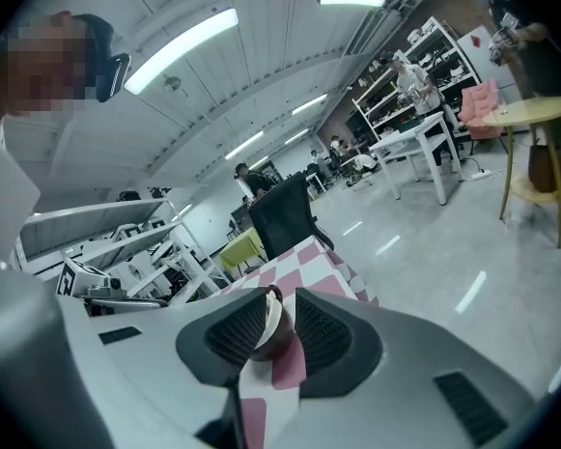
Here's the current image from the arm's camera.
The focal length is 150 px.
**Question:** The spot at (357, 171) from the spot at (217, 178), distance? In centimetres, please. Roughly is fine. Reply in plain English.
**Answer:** As the crow flies, the spot at (357, 171) to the spot at (217, 178) is 409cm.

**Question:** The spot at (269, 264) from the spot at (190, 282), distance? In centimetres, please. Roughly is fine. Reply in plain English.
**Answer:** As the crow flies, the spot at (269, 264) to the spot at (190, 282) is 209cm.

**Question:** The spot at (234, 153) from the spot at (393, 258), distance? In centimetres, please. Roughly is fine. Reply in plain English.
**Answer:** As the crow flies, the spot at (234, 153) to the spot at (393, 258) is 388cm.

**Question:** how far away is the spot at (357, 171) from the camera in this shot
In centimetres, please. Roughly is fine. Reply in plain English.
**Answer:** The range from the camera to the spot at (357, 171) is 351cm.

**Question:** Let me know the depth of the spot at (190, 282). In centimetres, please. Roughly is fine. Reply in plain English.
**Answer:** The z-distance from the camera to the spot at (190, 282) is 194cm.

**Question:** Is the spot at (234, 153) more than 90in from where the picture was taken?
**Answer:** yes

